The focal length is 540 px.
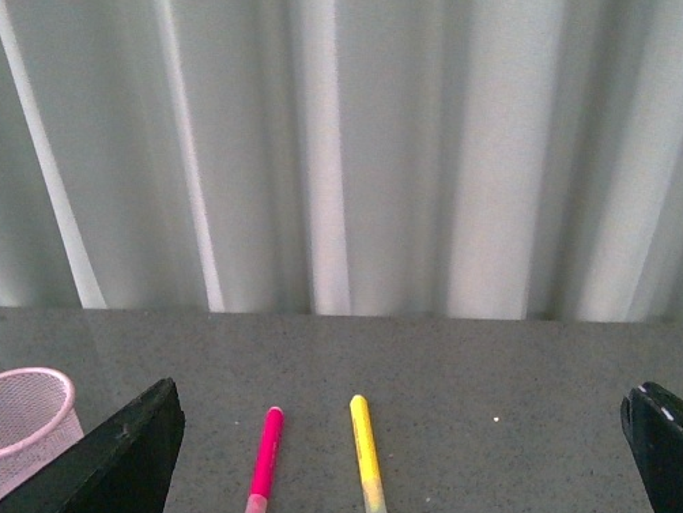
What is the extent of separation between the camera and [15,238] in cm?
67.6

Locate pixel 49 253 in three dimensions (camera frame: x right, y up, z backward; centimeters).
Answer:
(-37.6, 0.3, -70.1)

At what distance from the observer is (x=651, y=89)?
1.663 ft

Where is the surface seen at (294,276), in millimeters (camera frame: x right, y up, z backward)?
(-59, -26, -687)

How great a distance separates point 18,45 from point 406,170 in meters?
0.393

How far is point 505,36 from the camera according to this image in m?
0.498

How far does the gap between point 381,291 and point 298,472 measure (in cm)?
26.9

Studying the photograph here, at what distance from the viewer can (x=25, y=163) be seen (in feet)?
2.093

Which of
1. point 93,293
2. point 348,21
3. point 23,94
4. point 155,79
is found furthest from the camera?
point 93,293

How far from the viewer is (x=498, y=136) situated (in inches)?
21.42

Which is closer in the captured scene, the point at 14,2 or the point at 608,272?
the point at 14,2

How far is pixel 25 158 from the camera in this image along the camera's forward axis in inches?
24.93

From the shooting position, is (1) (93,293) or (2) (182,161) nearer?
(2) (182,161)

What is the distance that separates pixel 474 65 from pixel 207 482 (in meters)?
0.446

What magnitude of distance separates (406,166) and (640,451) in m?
0.515

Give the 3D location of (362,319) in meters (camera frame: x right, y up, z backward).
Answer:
(0.025, -0.075, -0.643)

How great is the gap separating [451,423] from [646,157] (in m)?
0.327

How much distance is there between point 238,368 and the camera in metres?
0.568

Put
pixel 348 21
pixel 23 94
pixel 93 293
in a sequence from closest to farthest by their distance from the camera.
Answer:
pixel 348 21
pixel 23 94
pixel 93 293

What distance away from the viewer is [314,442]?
18.40 inches

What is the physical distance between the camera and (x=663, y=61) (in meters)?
0.493

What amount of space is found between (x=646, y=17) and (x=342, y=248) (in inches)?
14.37

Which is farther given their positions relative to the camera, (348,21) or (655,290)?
(655,290)
